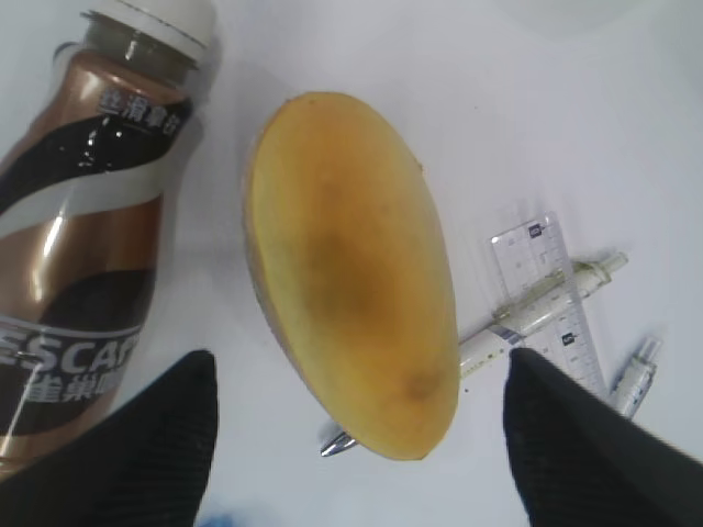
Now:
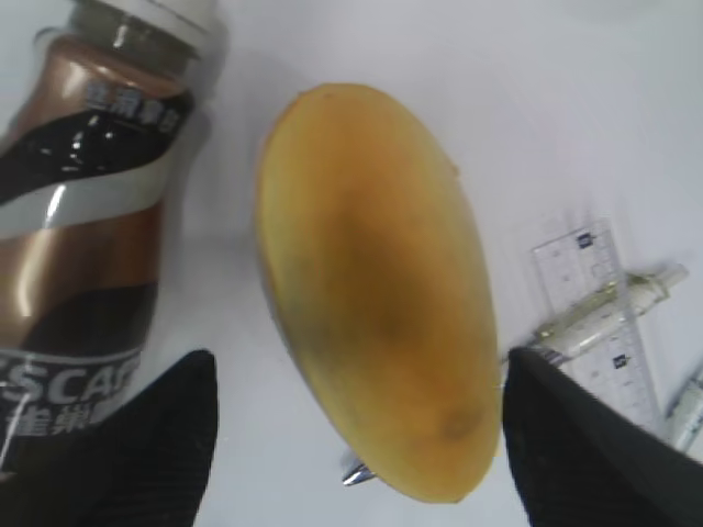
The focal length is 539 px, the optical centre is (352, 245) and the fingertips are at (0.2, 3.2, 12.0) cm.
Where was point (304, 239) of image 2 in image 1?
[289, 226]
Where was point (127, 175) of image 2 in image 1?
[134, 171]
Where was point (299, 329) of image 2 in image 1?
[283, 306]
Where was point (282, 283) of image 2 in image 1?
[270, 265]
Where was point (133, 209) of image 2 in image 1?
[137, 201]
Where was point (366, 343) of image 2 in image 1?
[342, 316]
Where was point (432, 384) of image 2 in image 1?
[398, 351]
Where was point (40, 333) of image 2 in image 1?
[54, 309]
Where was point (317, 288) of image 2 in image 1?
[300, 268]
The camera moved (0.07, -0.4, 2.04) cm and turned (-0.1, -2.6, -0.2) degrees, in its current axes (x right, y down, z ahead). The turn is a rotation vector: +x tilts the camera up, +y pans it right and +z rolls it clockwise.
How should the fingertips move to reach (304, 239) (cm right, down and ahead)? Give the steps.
Same point in image 1: (289, 226)
Lens distortion: small, but the shift is too small to rely on once the turn is undone
Estimated depth ≈ 12.2 cm
Right of the camera = (x - centre x) · depth / focal length = (304 - 352) · 12.2 / 539 = -1.1 cm
Down from the camera = (y - centre y) · depth / focal length = (239 - 245) · 12.2 / 539 = -0.1 cm
Offset = (right, down, depth) - fingertips = (-1.1, -0.1, 12.2) - (0.2, 3.2, 12.0) = (-1.3, -3.3, 0.2) cm
Is that point where the fingertips would close? no
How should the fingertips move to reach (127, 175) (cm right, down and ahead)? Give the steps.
Same point in image 1: (134, 171)
Lens distortion: small
Corrected for the turn = (134, 171) rotated by (0.1, 2.6, 0.2) degrees = (162, 171)
Disparity in x = 162 - 127 = 35 px
Pixels from centre = 162 - 352 = -190 px
Depth = (focal length · move right - pixels from centre · move ahead) / disparity = (539 · 0.07 - (-190) · 2.04) / 35 = (37.73 - (-387.6)) / 35 = 425.33 / 35 = 12.2 cm
Right of the camera = (x - centre x) · depth / focal length = (127 - 352) · 12.2 / 539 = -5.1 cm
Down from the camera = (y - centre y) · depth / focal length = (175 - 245) · 12.2 / 539 = -1.6 cm
Offset = (right, down, depth) - fingertips = (-5.1, -1.6, 12.2) - (0.2, 3.2, 12.0) = (-5.3, -4.8, 0.2) cm
Is that point where the fingertips would close? no
